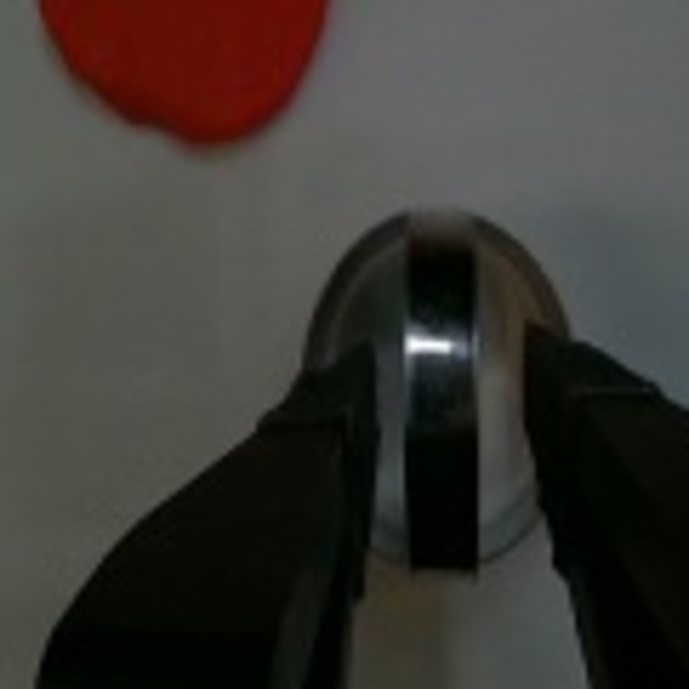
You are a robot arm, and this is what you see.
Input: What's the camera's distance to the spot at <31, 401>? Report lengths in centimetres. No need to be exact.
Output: 22cm
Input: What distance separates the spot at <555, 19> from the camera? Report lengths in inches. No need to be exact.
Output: 8in
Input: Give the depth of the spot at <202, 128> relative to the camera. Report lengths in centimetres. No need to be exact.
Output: 22cm
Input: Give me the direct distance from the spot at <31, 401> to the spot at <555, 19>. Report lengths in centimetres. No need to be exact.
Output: 15cm
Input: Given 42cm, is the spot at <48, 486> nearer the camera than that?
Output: Yes
